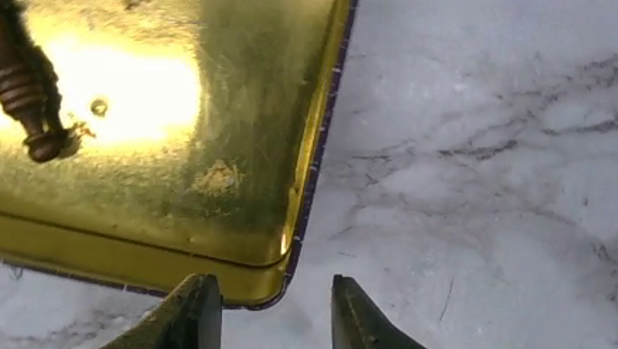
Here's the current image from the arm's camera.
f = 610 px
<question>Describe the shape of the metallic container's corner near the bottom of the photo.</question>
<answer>The corner is rounded.</answer>
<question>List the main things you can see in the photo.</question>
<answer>Gold tray, brown turned object, marble surface, dark gripper fingers</answer>
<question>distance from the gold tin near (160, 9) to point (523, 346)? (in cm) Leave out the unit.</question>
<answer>19.9</answer>
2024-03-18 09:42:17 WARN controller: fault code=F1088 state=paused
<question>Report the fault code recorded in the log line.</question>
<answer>F1088</answer>
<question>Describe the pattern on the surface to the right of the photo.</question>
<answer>It is a pale marble pattern with grey veins running through it.</answer>
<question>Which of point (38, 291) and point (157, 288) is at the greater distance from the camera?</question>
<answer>point (38, 291)</answer>
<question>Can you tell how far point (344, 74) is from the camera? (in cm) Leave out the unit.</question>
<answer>23.6</answer>
